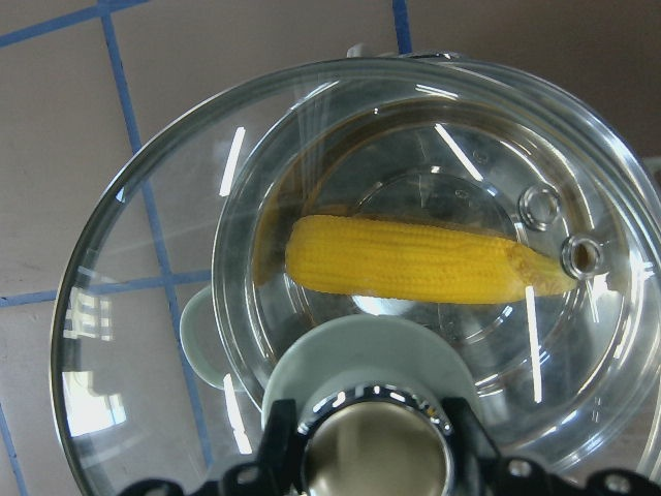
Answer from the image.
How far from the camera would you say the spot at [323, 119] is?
about 22.1 cm

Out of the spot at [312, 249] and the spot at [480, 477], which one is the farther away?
the spot at [312, 249]

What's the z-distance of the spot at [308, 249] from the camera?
about 25.9 cm

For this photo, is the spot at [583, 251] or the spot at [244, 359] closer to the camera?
the spot at [583, 251]

